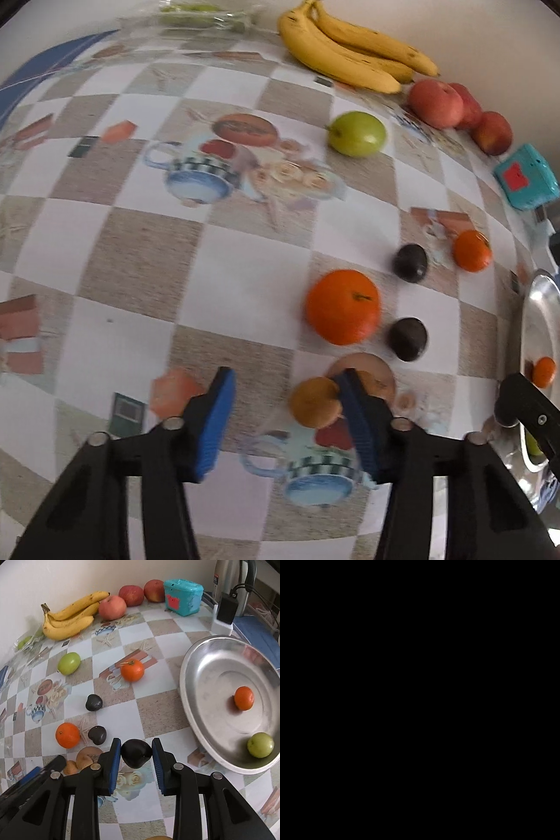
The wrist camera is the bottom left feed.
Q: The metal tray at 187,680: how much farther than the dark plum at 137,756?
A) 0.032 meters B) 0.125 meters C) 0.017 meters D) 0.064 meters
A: D
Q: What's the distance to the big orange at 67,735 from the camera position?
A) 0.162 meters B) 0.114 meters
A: A
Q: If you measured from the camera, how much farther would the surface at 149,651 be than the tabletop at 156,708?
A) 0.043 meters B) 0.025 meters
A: A
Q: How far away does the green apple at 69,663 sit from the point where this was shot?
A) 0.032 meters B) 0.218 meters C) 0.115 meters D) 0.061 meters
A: B
